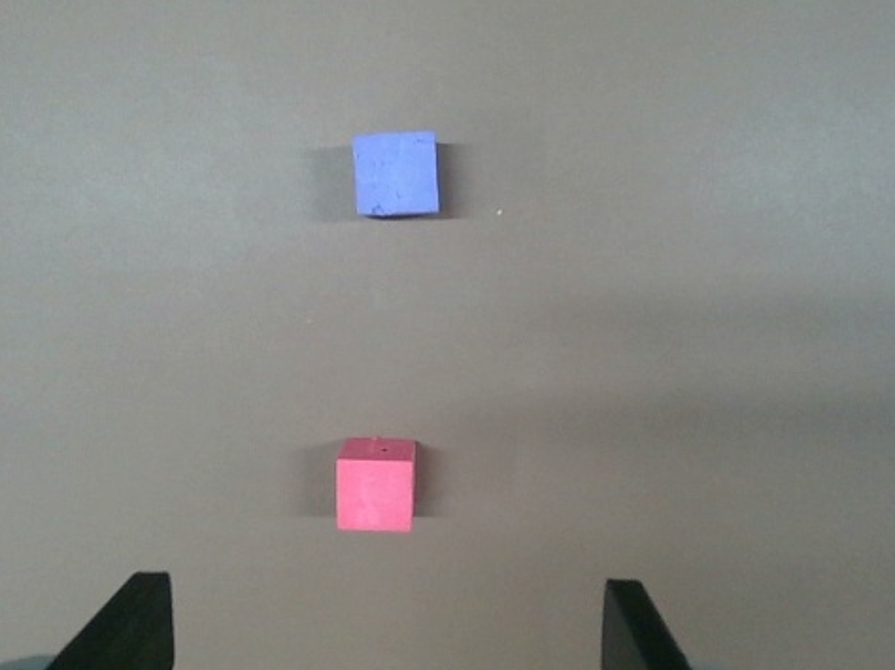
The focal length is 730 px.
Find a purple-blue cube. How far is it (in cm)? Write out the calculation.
Location: (393, 161)
Opposite edges: (394, 132), (398, 215)
Apparent span = √((398 - 394)² + (215 - 132)²) = 83 px
Actual span ≈ 6.1 cm
Depth = focal length × actual span / apparent span = 730 × 6.1 / 83 = 53.7 cm
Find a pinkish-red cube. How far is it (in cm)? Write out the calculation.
Location: (376, 467)
Opposite edges: (373, 528), (377, 438)
Apparent span = √((377 - 373)² + (528 - 438)²) = 90 px
Actual span ≈ 7.5 cm
Depth = focal length × actual span / apparent span = 730 × 7.5 / 90 = 60.8 cm
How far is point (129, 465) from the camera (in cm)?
64.4
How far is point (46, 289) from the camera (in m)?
0.620
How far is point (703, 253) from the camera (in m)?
0.610
